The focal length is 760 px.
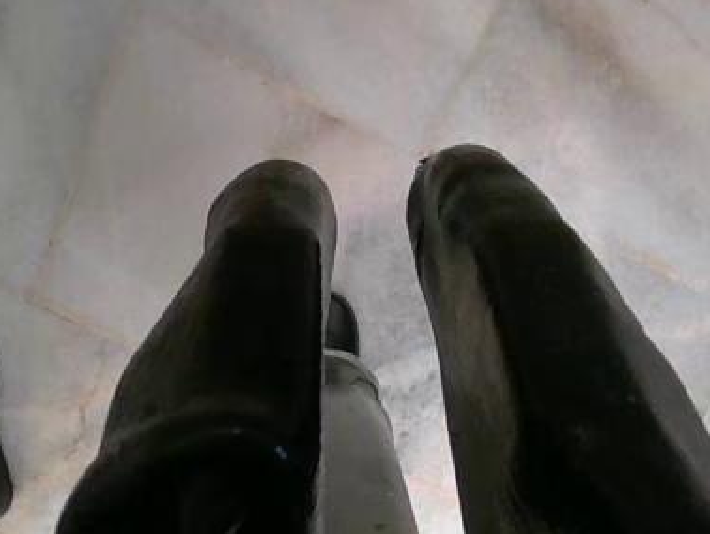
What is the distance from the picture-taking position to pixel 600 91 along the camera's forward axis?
650mm

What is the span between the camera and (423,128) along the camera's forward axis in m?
0.650

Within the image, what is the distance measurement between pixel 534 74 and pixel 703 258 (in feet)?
0.720

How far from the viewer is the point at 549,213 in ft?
0.345

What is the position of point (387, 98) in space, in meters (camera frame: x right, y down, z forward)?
(0.028, -0.144, 0.648)

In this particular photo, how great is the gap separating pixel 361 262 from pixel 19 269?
298mm

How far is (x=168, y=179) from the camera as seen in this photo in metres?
0.651

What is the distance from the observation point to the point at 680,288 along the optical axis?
66.6cm

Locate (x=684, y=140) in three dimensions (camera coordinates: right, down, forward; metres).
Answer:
(0.286, -0.110, 0.654)

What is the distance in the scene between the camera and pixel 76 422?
666mm

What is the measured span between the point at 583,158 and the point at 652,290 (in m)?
0.131

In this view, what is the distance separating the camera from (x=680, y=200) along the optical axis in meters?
0.659

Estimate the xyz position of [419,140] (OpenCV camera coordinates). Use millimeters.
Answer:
(55, -109, 651)

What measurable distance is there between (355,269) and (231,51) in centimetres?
21.5

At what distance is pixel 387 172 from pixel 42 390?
1.177ft

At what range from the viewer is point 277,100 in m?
0.647

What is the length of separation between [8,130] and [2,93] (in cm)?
3.3

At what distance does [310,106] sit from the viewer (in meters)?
0.647
